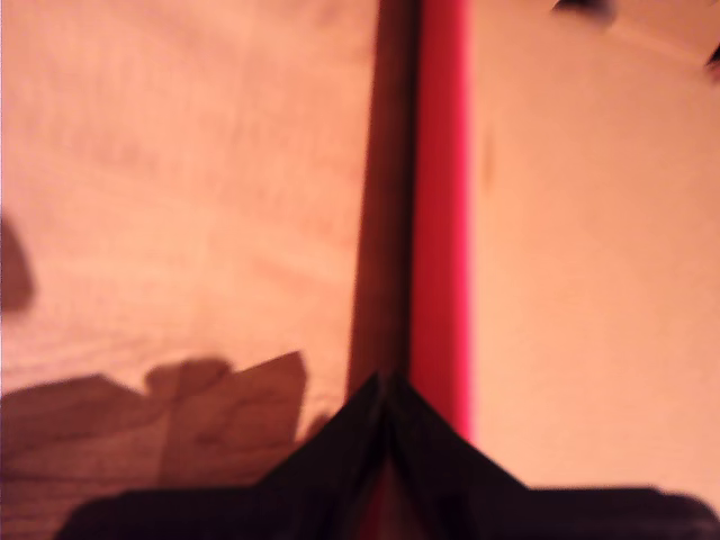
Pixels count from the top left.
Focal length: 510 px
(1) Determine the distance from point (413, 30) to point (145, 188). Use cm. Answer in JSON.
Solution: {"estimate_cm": 17.9}
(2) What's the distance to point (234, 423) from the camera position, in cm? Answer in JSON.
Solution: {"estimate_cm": 15.1}
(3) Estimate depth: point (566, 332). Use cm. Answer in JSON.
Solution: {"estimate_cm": 22.7}
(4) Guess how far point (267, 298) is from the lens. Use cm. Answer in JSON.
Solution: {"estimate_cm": 17.0}
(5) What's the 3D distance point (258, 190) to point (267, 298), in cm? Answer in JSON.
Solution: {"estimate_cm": 3.8}
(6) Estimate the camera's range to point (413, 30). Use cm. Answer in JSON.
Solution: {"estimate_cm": 26.6}
